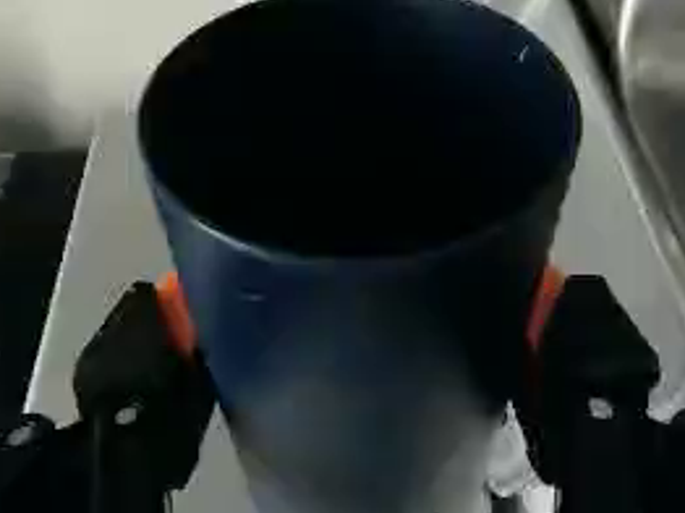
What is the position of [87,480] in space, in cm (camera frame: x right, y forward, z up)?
(-4.7, 12.7, -4.0)

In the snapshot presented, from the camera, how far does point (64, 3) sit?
510 mm

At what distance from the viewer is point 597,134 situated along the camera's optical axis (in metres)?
0.33

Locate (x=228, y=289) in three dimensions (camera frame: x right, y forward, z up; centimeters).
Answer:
(-1.6, 9.3, -0.4)

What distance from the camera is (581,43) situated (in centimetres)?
35.2

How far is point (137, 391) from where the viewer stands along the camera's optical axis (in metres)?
0.13

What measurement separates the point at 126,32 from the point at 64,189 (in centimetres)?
14.9

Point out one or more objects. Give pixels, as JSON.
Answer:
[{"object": "dark blue cup", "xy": [375, 459]}]

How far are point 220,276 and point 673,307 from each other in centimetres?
25.5

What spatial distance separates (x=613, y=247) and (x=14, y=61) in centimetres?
53.4

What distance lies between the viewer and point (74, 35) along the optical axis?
0.54m

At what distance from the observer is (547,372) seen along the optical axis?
13.5 centimetres

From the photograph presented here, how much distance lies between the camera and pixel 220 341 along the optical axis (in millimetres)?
106

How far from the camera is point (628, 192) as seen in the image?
12.01 inches
